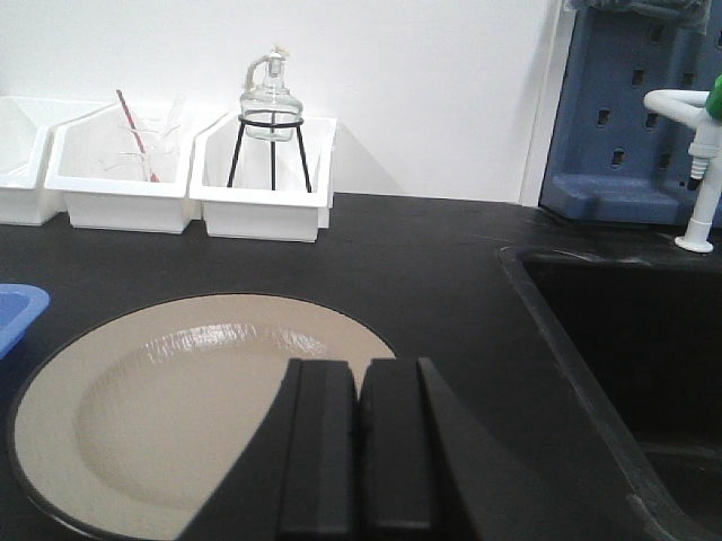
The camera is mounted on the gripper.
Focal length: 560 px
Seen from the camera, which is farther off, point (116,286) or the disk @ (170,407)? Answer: point (116,286)
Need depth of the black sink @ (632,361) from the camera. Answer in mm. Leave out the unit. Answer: 673
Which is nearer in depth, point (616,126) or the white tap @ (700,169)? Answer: white tap @ (700,169)
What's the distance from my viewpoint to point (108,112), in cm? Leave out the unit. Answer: 74.3
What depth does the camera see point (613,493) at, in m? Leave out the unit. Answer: 0.337
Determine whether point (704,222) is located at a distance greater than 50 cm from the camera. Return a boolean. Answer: true
